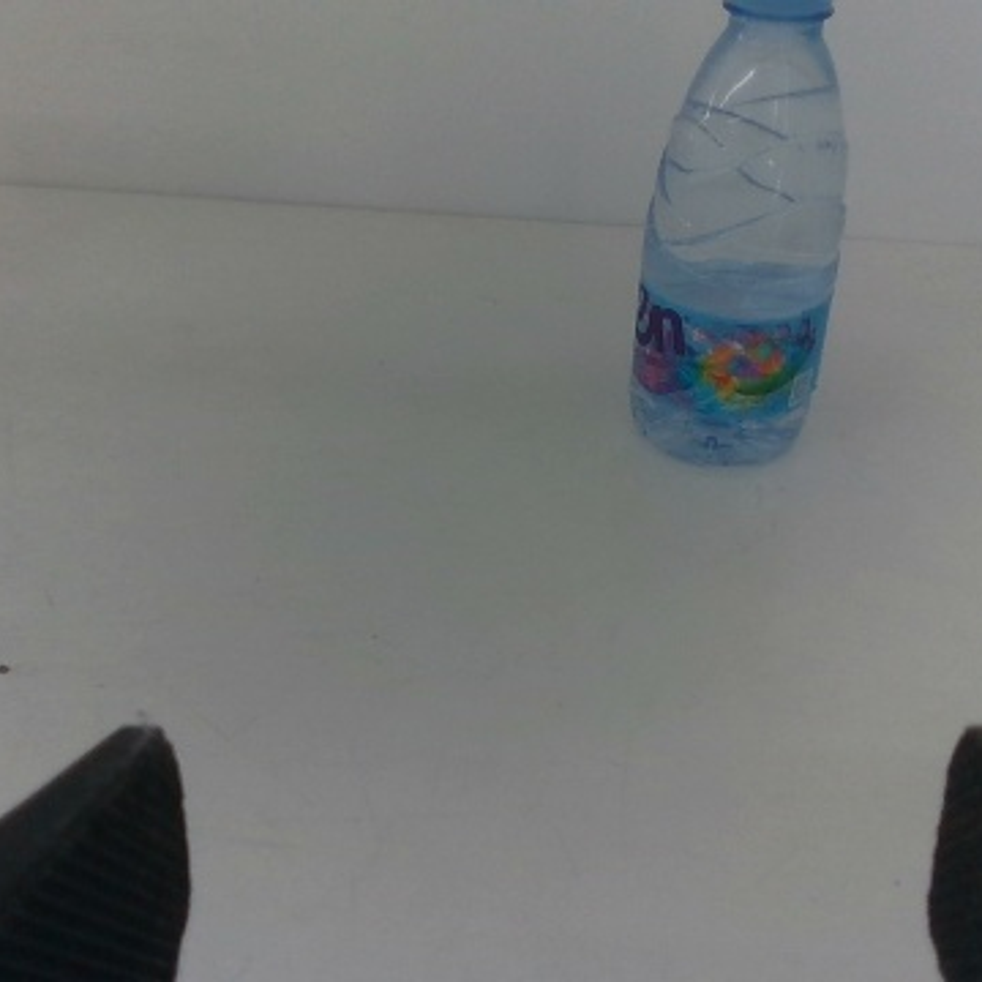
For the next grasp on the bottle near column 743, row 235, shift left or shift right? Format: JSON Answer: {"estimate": "right"}
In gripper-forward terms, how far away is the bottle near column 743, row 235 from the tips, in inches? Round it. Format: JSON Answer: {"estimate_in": 12}
